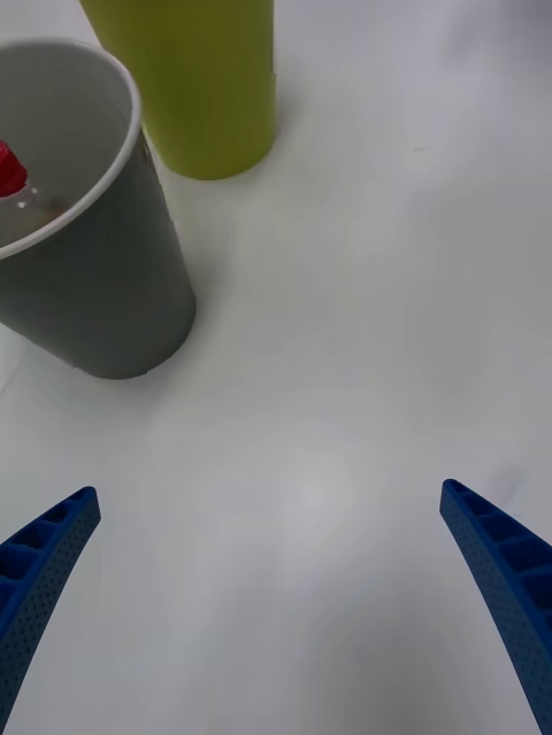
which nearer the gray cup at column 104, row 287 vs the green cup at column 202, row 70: gray cup
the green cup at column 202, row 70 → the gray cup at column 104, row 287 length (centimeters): 25.8
